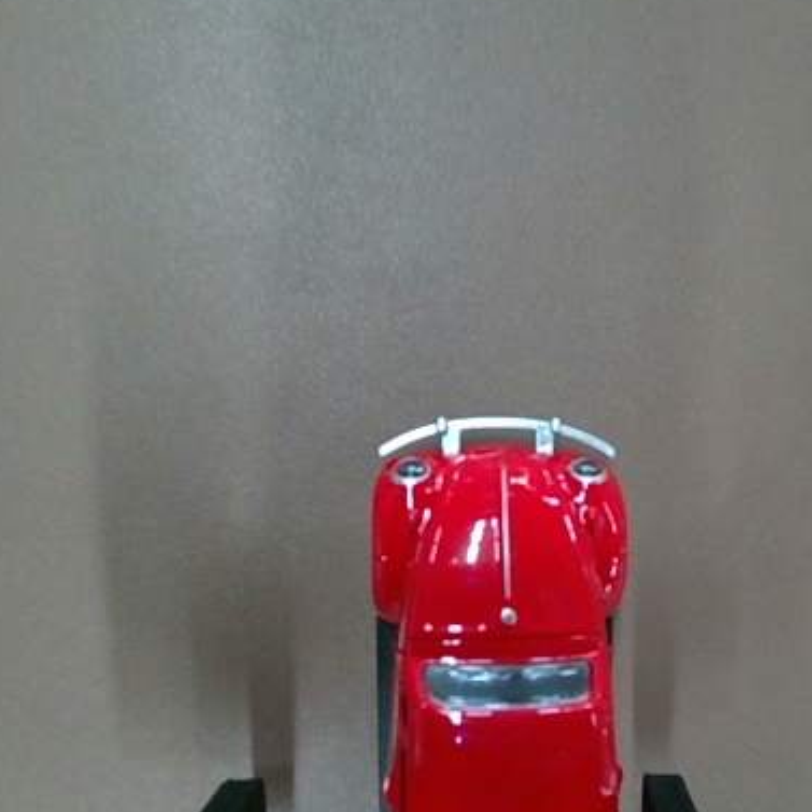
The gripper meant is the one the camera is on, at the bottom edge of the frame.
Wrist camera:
Depth estimate for the toy at (498,539), please.
13.2 cm
Estimate how far the toy at (498,539) sits to the left or right of the gripper tips.
right: 0.9 cm
up or down in the picture so the gripper points at the toy at (498,539)
up
